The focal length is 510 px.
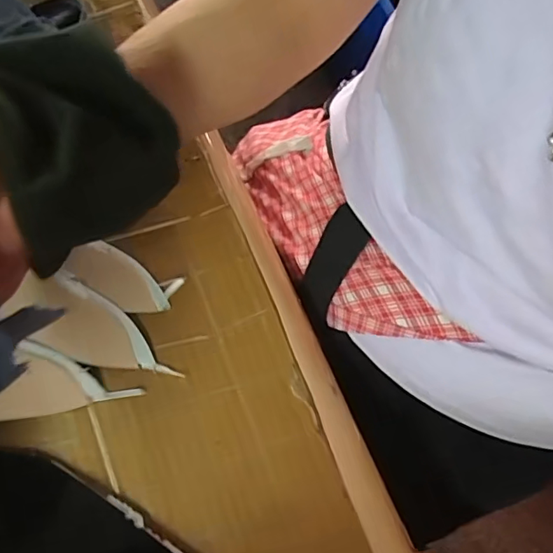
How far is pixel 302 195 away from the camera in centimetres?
40.1

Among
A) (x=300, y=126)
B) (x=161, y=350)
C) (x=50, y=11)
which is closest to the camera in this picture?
(x=161, y=350)

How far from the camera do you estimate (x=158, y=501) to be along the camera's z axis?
0.969 feet

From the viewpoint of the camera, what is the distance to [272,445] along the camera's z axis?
317 mm

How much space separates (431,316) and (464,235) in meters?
0.069

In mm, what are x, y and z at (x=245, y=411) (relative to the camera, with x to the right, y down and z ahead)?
(-21, 87, 321)

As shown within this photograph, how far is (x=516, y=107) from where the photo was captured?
218 millimetres

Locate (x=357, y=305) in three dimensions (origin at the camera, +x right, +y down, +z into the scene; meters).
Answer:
(0.052, 0.020, 0.351)

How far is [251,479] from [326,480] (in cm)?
4.7

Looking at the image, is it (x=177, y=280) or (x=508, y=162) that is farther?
(x=177, y=280)

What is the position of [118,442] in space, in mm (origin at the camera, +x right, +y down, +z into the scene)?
(-99, 104, 302)

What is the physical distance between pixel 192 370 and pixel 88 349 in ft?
0.224

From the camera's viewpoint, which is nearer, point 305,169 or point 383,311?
point 383,311

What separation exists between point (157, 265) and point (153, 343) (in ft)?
0.174

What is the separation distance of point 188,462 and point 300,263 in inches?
6.50

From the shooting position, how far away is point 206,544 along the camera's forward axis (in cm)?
29.2

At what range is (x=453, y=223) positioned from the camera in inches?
11.06

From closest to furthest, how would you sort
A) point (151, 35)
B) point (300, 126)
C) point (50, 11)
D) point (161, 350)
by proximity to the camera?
point (151, 35) < point (161, 350) < point (50, 11) < point (300, 126)

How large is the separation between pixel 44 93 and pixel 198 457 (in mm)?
220

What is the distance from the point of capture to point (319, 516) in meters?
0.308

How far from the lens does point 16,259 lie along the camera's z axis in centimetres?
23.4

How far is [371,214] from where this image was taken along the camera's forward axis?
33.2 centimetres

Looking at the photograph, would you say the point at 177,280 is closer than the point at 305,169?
Yes
